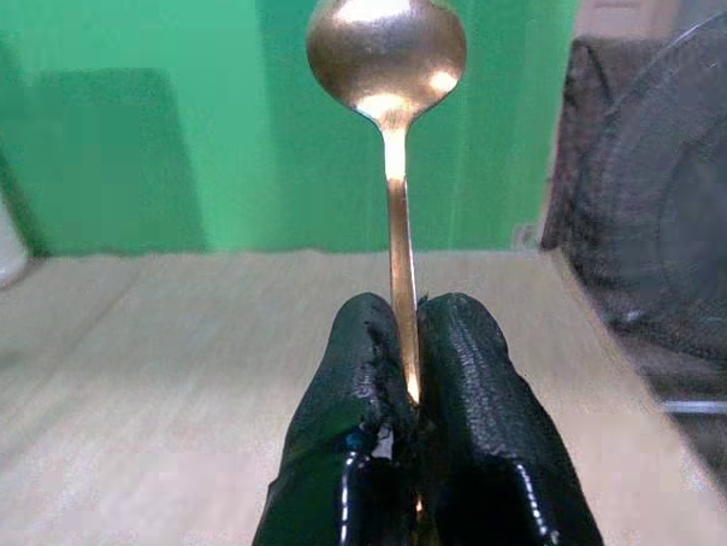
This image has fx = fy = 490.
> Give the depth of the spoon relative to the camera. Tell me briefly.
Roughly 4.9 inches from the viewpoint.
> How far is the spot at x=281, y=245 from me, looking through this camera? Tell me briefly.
Looks like 18.7 inches.
